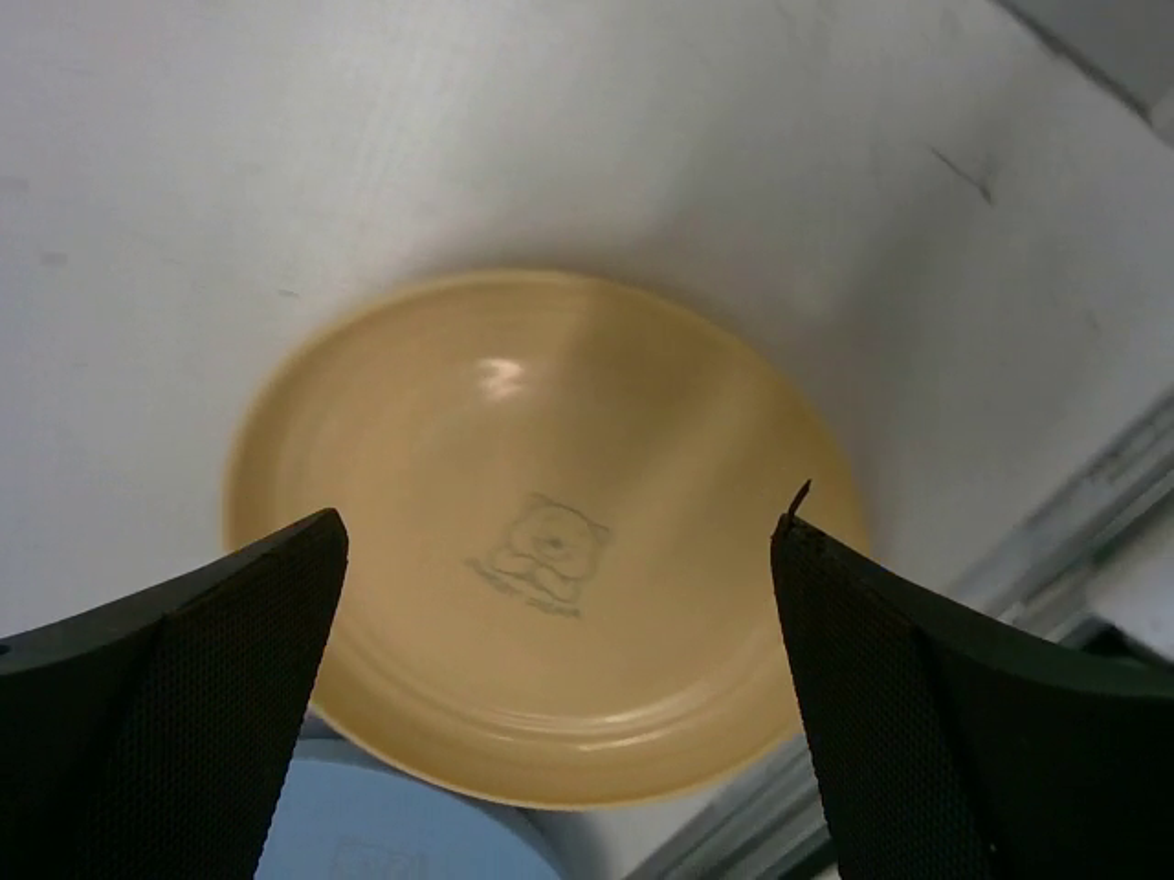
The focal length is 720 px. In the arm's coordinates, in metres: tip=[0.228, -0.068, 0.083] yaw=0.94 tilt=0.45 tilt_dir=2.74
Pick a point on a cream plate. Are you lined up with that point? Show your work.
Cream plate: pixel (560, 466)
Going straight down, the gripper lands at: (595, 396)
Offset right in the picture ≈ -0.011 m
Offset up in the picture ≈ -0.025 m
Picture right, in the arm's axes = (cos(yaw), sin(yaw)) = (cos(0.94), sin(0.94)) = (0.590, 0.808)
Picture up, in the arm's axes = (-sin(yaw), cos(yaw)) = (-0.808, 0.590)
Move = offset right × picture right + offset up × picture up = -0.011 × (0.590, 0.808) + (-0.025) × (-0.808, 0.590) = (0.014, -0.024) m
New position = tip + move = (0.228, -0.068) + (0.014, -0.024) = (0.242, -0.092) m
Length of the move = √(0.014² + (-0.024)²) = 0.028 m
Lined up (within 0.02 m)? 0.028 ≥ 0.02, so no
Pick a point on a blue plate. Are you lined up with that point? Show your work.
Blue plate: pixel (353, 820)
Going straight down, the gripper lands at: (595, 396)
Offset right in the picture ≈ -0.106 m
Offset up in the picture ≈ -0.206 m
Picture right, in the arm's axes = (cos(yaw), sin(yaw)) = (cos(0.94), sin(0.94)) = (0.590, 0.808)
Picture up, in the arm's axes = (-sin(yaw), cos(yaw)) = (-0.808, 0.590)
Move = offset right × picture right + offset up × picture up = -0.106 × (0.590, 0.808) + (-0.206) × (-0.808, 0.590) = (0.104, -0.207) m
New position = tip + move = (0.228, -0.068) + (0.104, -0.207) = (0.332, -0.275) m
Length of the move = √(0.104² + (-0.207)²) = 0.232 m
Lined up (within 0.02 m)? 0.232 ≥ 0.02, so no
